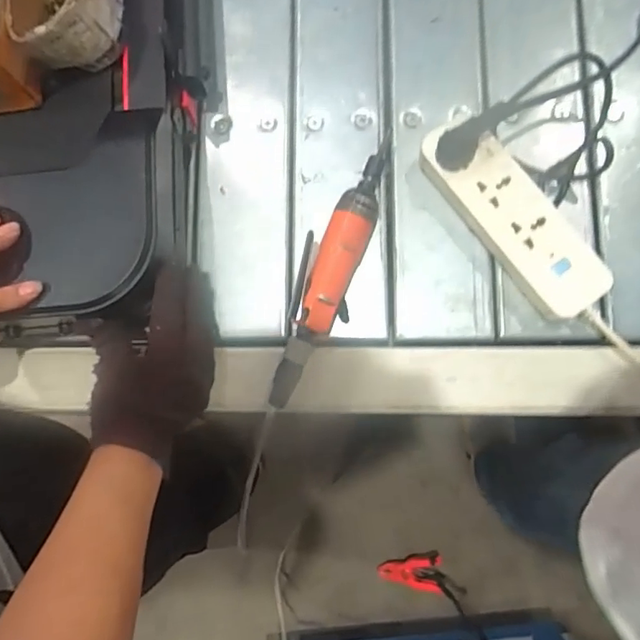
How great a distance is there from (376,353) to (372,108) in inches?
9.95

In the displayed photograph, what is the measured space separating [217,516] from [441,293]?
0.893 metres

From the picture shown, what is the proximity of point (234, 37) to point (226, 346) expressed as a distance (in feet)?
1.126

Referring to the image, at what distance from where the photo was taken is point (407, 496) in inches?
47.89

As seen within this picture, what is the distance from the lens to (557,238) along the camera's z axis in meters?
0.485

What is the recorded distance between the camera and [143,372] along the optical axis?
45.5cm

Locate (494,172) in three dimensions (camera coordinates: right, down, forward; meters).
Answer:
(0.165, -0.139, 0.498)

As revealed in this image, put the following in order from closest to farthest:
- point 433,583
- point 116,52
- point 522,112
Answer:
point 116,52, point 522,112, point 433,583

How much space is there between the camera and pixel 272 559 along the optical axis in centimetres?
118.4

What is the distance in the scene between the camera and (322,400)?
1.665ft

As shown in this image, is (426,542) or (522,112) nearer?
(522,112)

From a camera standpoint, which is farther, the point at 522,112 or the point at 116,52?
the point at 522,112

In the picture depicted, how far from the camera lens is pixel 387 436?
3.901ft

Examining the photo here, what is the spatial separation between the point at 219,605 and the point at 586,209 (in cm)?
113.8

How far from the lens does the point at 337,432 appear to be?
120.3 centimetres

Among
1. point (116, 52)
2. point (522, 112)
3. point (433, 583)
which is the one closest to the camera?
point (116, 52)

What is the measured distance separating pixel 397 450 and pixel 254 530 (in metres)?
0.370

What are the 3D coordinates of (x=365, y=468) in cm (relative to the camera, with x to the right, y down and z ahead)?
(10.5, 34.1, 121.0)

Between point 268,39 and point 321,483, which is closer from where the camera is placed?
point 268,39

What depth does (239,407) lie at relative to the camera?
50.9 centimetres

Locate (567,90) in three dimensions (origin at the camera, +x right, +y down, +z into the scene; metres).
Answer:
(0.254, -0.235, 0.540)

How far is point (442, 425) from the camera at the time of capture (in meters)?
1.191

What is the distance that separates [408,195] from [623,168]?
21.7 centimetres
